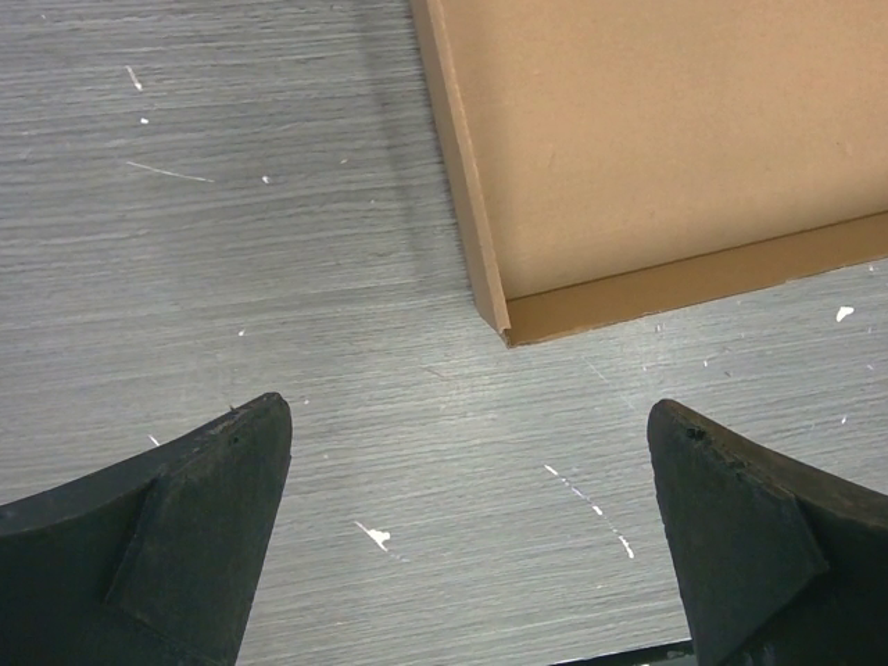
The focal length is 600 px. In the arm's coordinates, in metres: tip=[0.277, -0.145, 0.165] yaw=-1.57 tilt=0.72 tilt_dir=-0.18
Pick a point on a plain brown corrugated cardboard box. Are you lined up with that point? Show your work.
Plain brown corrugated cardboard box: pixel (704, 151)
Going straight down, the gripper lands at: (425, 323)
Gap right in the image ≈ 0.139 m
Gap up in the image ≈ 0.084 m
Image right, in the arm's axes = (cos(yaw), sin(yaw)) = (cos(-1.57), sin(-1.57)) = (0.001, -1.000)
Image up, in the arm's axes = (-sin(yaw), cos(yaw)) = (1.000, 0.001)
Move = gap right · image right + gap up · image up = 0.139 · (0.001, -1.000) + 0.084 · (1.000, 0.001) = (0.084, -0.139) m
Target = tip + move = (0.277, -0.145) + (0.084, -0.139) = (0.361, -0.284) m
Length of the move = √(0.084² + (-0.139)²) = 0.162 m
Lined up (within 0.02 m)? 0.162 ≥ 0.02, so no
